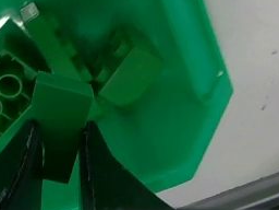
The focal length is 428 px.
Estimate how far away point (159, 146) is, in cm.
19.4
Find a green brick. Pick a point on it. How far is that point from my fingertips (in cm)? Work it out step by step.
Where the fingertips would meet: at (62, 129), depth ≈ 14.9 cm
Green brick: at (61, 125), depth ≈ 14.1 cm
Forward = object depth − fingertip depth = 14.1 − 14.9 = -0.8 cm
Right of the fingertips ≈ 0.0 cm
Down from the fingertips ≈ -0.2 cm
Distance = √(forward² + right² + down²) = √((-0.8)² + 0.0² + (-0.2)²) = 0.8 cm
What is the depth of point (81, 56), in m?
0.230
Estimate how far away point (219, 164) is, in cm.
28.1
